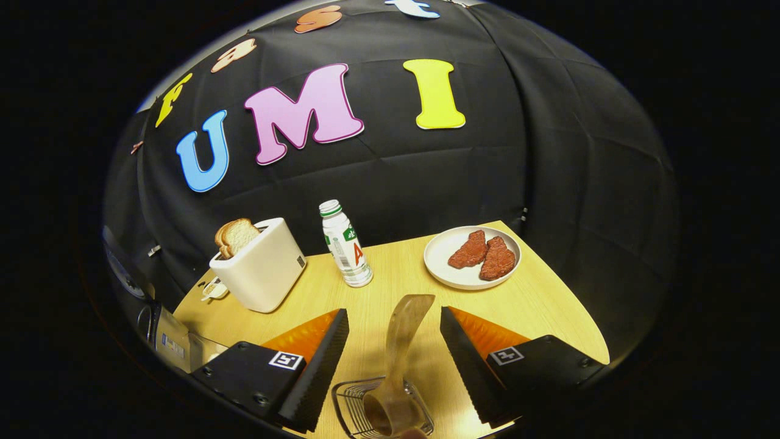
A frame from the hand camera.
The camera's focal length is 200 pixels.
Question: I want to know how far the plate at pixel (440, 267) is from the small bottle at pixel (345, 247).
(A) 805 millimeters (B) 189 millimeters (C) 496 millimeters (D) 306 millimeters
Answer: (B)

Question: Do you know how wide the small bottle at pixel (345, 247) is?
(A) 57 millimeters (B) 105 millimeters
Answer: (A)

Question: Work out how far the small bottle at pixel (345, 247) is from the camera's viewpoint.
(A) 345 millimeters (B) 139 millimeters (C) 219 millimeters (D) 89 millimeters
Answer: (A)

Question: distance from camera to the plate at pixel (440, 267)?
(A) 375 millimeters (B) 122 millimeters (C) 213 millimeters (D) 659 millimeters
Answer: (A)

